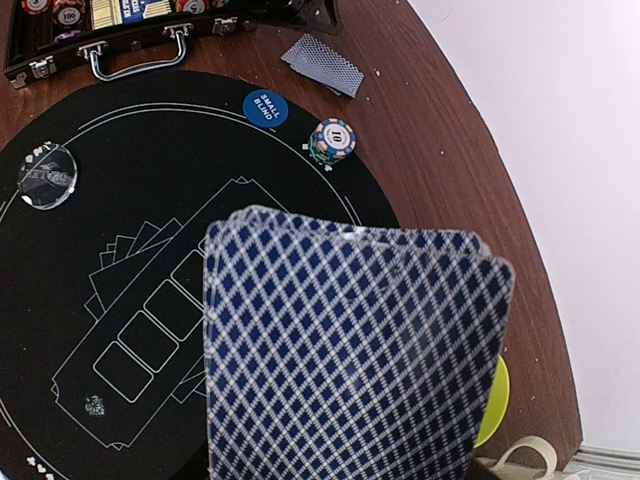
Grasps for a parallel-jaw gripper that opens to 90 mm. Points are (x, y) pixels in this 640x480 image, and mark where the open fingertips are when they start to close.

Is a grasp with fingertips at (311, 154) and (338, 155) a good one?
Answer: No

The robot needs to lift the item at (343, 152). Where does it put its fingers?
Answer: [[302, 130], [346, 169]]

